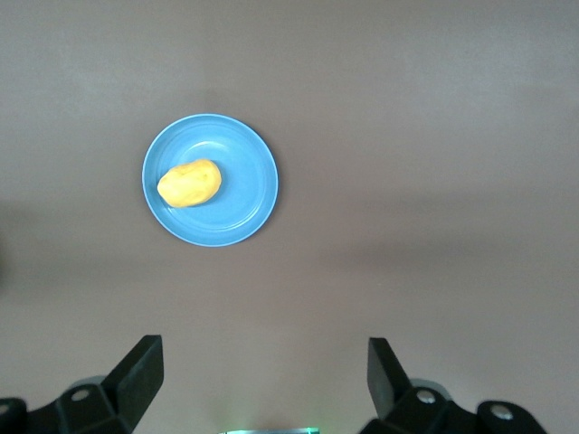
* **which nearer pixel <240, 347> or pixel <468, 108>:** Pixel <468, 108>
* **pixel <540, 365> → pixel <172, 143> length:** 75.7 centimetres
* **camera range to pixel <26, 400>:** 62.1 centimetres
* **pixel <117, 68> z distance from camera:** 49.3 centimetres
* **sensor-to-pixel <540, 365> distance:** 64.6 centimetres
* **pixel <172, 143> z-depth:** 51.4 centimetres
